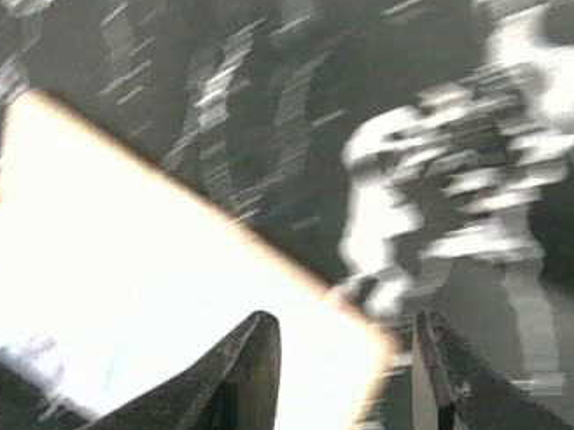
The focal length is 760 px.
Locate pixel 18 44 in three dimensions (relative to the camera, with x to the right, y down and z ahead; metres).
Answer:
(-0.092, -0.059, 0.279)

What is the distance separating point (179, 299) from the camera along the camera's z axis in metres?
0.259

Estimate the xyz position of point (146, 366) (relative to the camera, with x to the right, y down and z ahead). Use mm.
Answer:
(-48, 53, 273)

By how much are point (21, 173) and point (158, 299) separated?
0.073m

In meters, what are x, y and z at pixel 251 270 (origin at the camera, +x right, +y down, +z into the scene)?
(-0.011, 0.018, 0.244)

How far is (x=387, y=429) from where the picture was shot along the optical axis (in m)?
0.236

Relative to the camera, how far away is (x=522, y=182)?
0.641 feet

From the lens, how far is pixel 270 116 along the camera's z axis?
9.11 inches

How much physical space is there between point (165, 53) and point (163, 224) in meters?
0.055

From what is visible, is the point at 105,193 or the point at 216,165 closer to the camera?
the point at 216,165

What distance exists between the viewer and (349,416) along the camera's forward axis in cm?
23.6

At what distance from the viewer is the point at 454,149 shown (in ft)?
0.666

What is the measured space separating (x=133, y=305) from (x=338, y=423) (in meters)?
0.082

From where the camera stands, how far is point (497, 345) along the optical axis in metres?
0.209

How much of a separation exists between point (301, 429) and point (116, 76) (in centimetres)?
13.0

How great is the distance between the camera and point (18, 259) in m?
0.291

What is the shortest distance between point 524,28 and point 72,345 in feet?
0.636

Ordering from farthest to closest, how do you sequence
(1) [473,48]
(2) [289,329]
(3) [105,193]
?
(3) [105,193]
(2) [289,329]
(1) [473,48]

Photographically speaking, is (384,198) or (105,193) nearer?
(384,198)

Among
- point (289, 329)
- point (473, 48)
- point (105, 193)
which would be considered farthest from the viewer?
point (105, 193)

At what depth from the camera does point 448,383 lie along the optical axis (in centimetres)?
10.0

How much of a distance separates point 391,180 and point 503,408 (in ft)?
0.428

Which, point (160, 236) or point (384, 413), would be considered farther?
point (160, 236)
